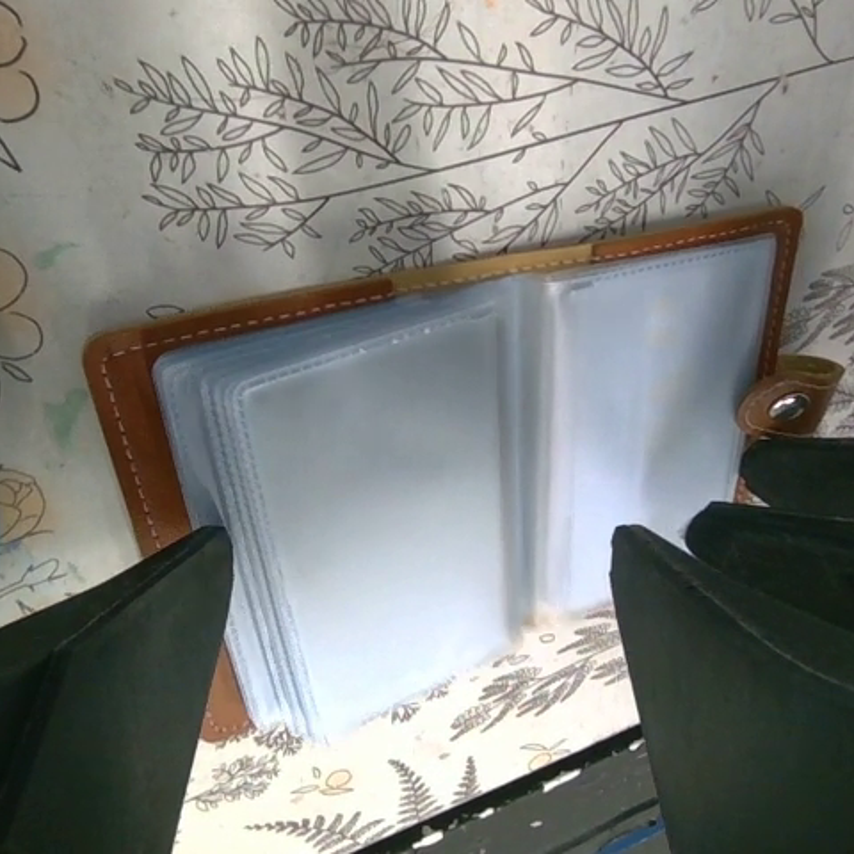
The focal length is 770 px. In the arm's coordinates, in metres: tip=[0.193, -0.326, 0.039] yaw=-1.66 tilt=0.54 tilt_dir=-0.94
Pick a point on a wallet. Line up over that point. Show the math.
Wallet: pixel (417, 422)
Spot straight below the gripper: (397, 496)
Offset right in the picture ~ 0.006 m
Offset up in the picture ~ 0.016 m
Picture right, in the arm's axes = (cos(yaw), sin(yaw)) = (cos(-1.66), sin(-1.66)) = (-0.089, -0.996)
Picture up, in the arm's axes = (-sin(yaw), cos(yaw)) = (0.996, -0.089)
Move = offset right * picture right + offset up * picture up = 0.006 * (-0.089, -0.996) + 0.016 * (0.996, -0.089) = (0.015, -0.007) m
New position = tip + move = (0.193, -0.326) + (0.015, -0.007) = (0.208, -0.333) m
Length of the move = sqrt(0.015**2 + (-0.007)**2) = 0.017 m
Already lined up (within 0.02 m)? 0.017 < 0.02, so yes
